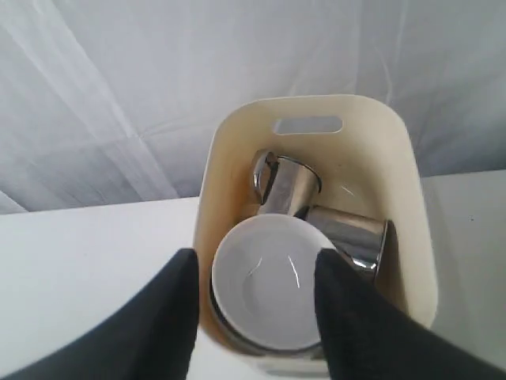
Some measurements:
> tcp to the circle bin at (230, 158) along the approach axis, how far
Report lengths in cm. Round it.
I'd say 27 centimeters.
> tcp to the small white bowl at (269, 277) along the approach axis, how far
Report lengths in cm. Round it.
I'd say 17 centimeters.
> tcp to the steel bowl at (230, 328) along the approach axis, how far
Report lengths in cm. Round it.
I'd say 13 centimeters.
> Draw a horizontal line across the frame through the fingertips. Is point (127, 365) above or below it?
Point (127, 365) appears below the fingertips in the frame.
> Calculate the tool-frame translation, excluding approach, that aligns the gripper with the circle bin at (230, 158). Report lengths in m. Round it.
You'd move 0.02 meters to the left and 0.05 meters down.
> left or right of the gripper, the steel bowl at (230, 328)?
For the steel bowl at (230, 328), it's left.
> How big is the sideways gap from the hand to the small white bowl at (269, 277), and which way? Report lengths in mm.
13 millimeters to the right.
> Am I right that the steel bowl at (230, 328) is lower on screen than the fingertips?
Yes.
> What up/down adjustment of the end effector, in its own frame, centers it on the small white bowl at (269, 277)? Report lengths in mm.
The gripper should go 120 millimeters down.
